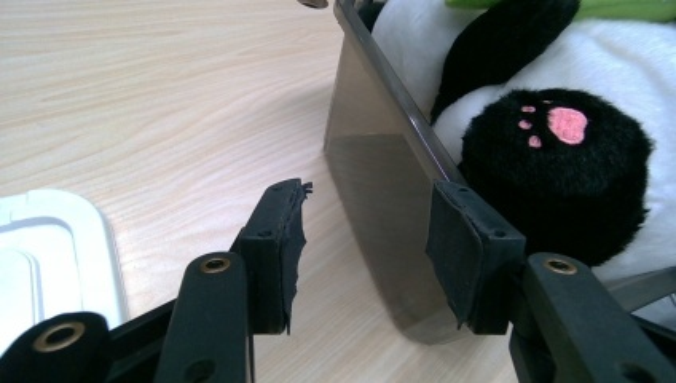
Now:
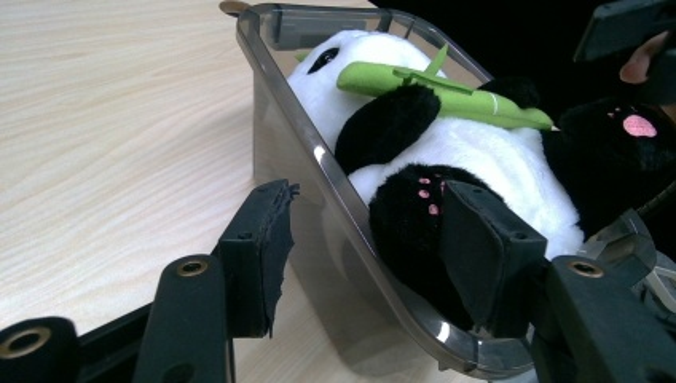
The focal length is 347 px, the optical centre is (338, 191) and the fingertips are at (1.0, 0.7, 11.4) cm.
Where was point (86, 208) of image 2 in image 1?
[185, 164]
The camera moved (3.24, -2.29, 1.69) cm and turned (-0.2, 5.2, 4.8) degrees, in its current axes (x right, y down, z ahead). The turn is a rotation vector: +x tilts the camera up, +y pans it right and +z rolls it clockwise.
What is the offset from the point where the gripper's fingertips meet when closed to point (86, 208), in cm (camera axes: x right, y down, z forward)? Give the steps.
Match in image 1: (185, 164)
Lens distortion: small
Without the rotation = (185, 164) rotated by (0.2, -5.2, -4.8) degrees = (144, 176)
Shift in x = 144 - 86 = 58 px
Pixels from centre = 144 - 338 = -194 px
Depth = (focal length * move right - pixels from centre * move ahead) / shift = (347 * 3.24 - (-194) * 1.69) / 58 = (1124.28 - (-327.86)) / 58 = 1452.14 / 58 = 25.0 cm
Right of the camera = (x - centre x) * depth / focal length = (86 - 338) * 25.0 / 347 = -18.2 cm
Down from the camera = (y - centre y) * depth / focal length = (208 - 191) * 25.0 / 347 = 1.2 cm
Offset = (right, down, depth) - fingertips = (-18.2, 1.2, 25.0) - (1.0, 0.7, 11.4) = (-19.2, 0.5, 13.6) cm
Is that point where the fingertips would close? no
